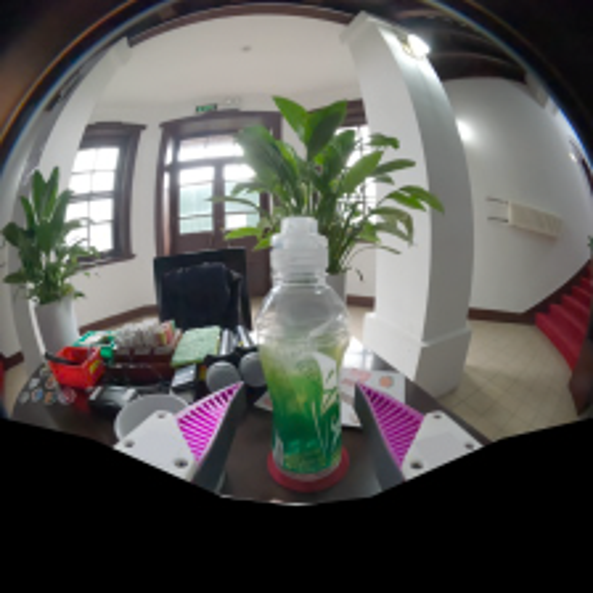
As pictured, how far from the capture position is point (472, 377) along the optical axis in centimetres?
121.9

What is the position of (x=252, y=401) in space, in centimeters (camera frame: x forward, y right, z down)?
(31.8, -6.8, 15.9)

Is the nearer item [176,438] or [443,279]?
[176,438]

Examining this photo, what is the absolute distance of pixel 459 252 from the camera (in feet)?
3.085

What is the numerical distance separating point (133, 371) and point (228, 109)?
3967mm

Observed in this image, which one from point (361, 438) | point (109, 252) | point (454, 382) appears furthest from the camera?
point (109, 252)

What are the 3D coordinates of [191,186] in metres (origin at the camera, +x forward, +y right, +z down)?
(3.254, -1.766, -1.808)

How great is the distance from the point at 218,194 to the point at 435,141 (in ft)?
11.116

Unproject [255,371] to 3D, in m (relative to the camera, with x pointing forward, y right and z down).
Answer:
(0.319, -0.062, 0.111)

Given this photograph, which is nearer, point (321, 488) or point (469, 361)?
point (321, 488)

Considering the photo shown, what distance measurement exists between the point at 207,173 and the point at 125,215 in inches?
60.10

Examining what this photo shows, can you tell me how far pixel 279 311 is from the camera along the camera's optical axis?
13.7 centimetres

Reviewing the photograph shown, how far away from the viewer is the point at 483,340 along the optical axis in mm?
1754

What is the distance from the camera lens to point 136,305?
2913mm

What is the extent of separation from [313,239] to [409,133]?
1.155m

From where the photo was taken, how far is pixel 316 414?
0.151 metres

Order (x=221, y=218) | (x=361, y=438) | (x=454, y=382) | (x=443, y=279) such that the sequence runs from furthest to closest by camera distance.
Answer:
(x=221, y=218)
(x=454, y=382)
(x=443, y=279)
(x=361, y=438)

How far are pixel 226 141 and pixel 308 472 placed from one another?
166.47 inches

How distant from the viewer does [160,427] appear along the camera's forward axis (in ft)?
0.249

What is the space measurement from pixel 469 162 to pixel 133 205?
15.921 ft

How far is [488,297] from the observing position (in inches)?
87.90

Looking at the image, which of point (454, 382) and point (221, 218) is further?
point (221, 218)

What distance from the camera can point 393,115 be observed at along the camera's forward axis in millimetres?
874
